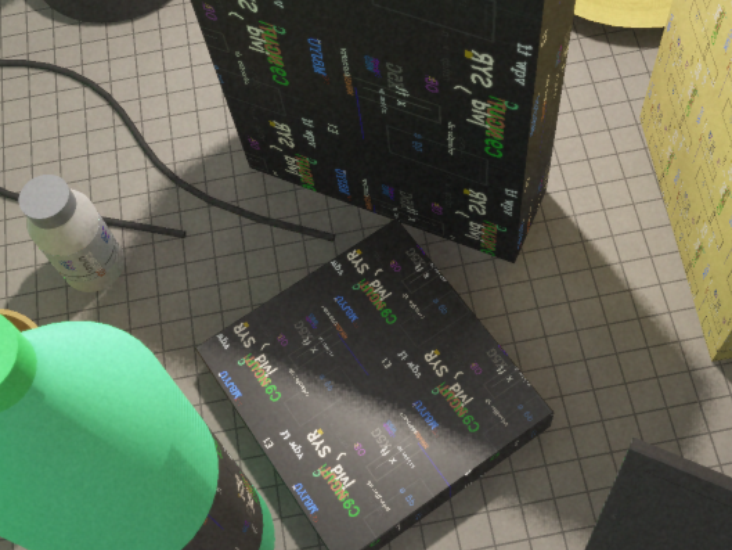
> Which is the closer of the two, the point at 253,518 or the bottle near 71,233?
point at 253,518
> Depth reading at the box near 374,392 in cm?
59.7
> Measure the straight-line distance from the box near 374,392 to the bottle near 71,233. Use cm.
20.6
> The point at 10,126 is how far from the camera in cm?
73.8
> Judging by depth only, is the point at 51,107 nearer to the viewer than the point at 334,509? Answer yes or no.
No
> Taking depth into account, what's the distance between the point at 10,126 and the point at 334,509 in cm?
37.7
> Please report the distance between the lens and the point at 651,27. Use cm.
70.3
